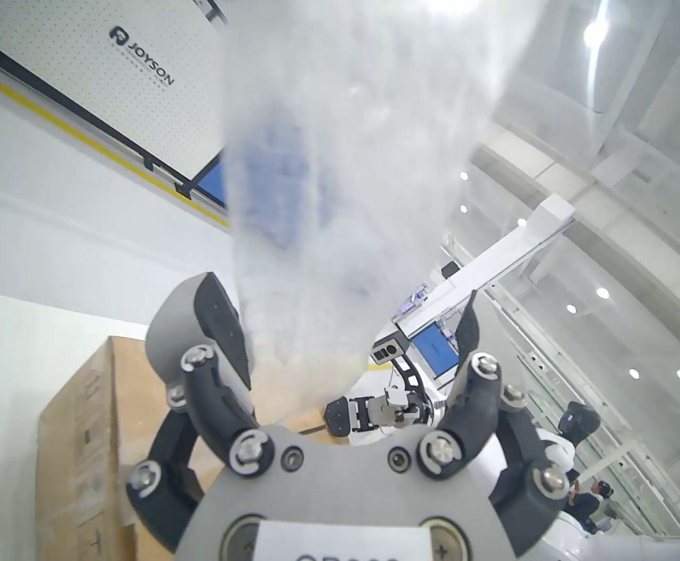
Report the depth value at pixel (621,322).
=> 208.9 in
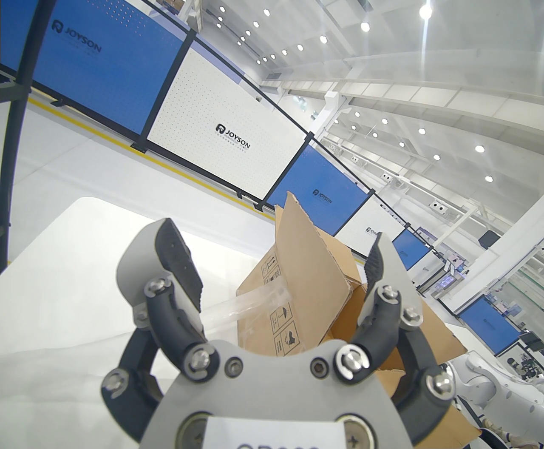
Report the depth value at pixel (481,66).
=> 202.5 in
